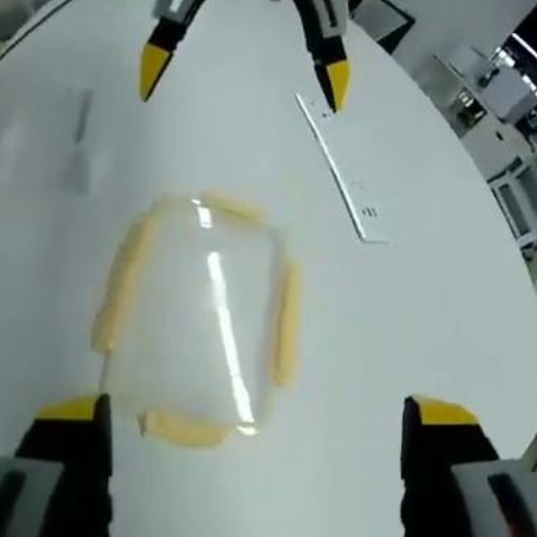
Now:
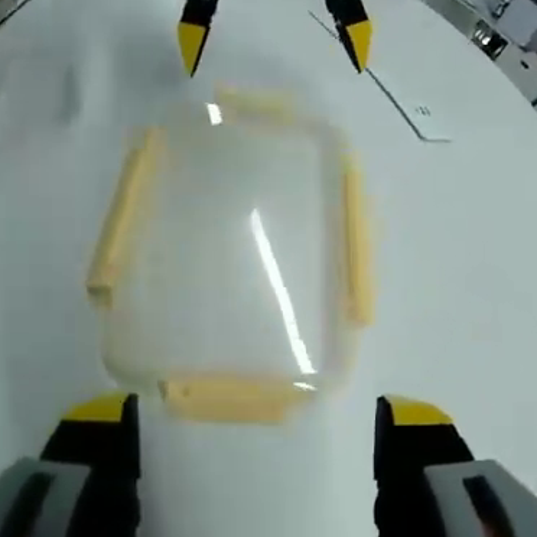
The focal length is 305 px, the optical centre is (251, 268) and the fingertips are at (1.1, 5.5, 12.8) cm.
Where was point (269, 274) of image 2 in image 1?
[224, 343]
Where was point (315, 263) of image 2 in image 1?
[258, 338]
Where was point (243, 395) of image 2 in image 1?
[199, 427]
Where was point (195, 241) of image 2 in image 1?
[175, 313]
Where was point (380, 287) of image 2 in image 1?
[301, 361]
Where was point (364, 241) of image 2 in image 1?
[295, 326]
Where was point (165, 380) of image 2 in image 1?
[145, 412]
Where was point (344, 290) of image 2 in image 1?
[272, 362]
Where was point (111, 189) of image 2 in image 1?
[113, 263]
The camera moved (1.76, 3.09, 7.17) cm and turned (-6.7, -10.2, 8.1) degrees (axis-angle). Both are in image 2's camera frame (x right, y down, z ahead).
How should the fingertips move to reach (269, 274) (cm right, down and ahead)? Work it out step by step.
In image 1: (224, 343)
Lens distortion: too large to triangulate
Depth by eye ≈ 17.4 cm
Right of the camera = (x - centre x) · depth / focal length = (269 - 251) · 17.4 / 305 = 1.0 cm
Down from the camera = (y - centre y) · depth / focal length = (274 - 268) · 17.4 / 305 = 0.3 cm
Offset = (right, down, depth) - fingertips = (1.0, 0.3, 17.4) - (1.1, 5.5, 12.8) = (-0.1, -5.2, 4.6) cm
Between the fingers? no
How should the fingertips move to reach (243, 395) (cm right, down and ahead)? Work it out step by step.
In image 1: (199, 427)
Lens distortion: too large to triangulate
Depth by eye ≈ 14.9 cm
Right of the camera ≈ -0.4 cm
Down from the camera ≈ 6.6 cm
Offset = (right, down, depth) - fingertips = (-0.4, 6.6, 14.9) - (1.1, 5.5, 12.8) = (-1.5, 1.1, 2.1) cm
Between the fingers? no
